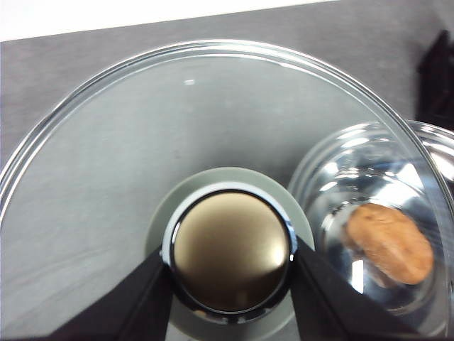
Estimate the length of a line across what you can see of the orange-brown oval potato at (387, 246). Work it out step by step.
Physical size ≈ 5.9 cm
Edge pixels: (372, 261), (413, 222)
Apparent size = sqrt((413 - 372)^2 + (261 - 222)^2) = 57 px
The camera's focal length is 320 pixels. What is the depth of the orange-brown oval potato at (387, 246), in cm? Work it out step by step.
Depth = focal length * physical size / apparent size = 320 * 5.9 / 57 = 33.1 cm
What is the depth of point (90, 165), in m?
0.49
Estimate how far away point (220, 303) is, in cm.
9.8
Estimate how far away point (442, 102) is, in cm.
45.7
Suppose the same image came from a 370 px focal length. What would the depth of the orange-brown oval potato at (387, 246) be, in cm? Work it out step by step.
Depth = focal length * physical size / apparent size = 370 * 5.9 / 57 = 38.3 cm
